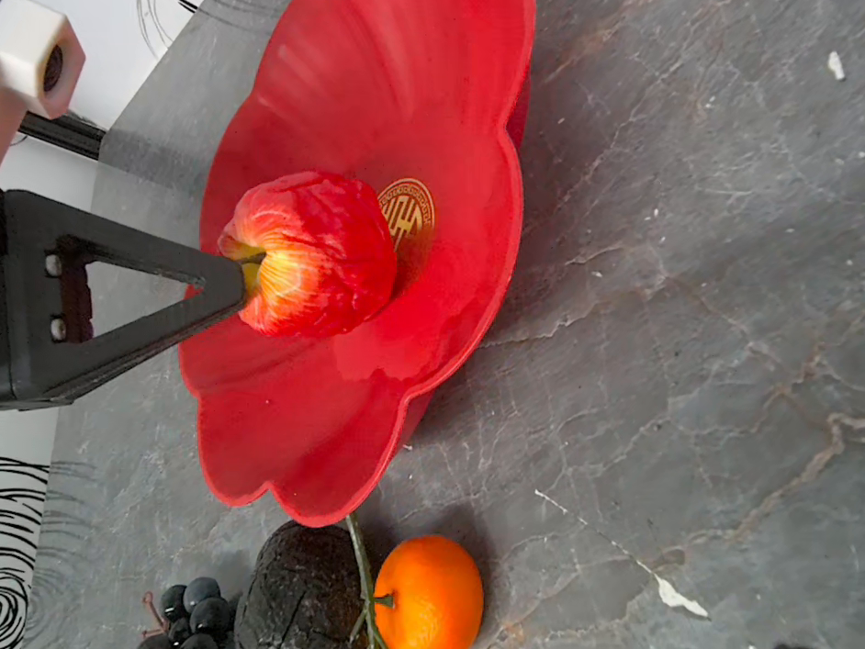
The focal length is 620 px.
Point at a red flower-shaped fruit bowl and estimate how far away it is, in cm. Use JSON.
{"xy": [391, 86], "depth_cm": 31.9}
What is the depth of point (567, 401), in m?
0.218
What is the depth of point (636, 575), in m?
0.188
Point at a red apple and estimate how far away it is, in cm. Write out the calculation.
Location: (311, 239)
Edge pixels: (247, 276), (388, 230)
Apparent size = √((388 - 247)² + (276 - 230)²) = 148 px
True size ≈ 6.0 cm
Distance = focal length × true size / apparent size = 620 × 6.0 / 148 = 25.1 cm
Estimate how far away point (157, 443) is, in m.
0.469
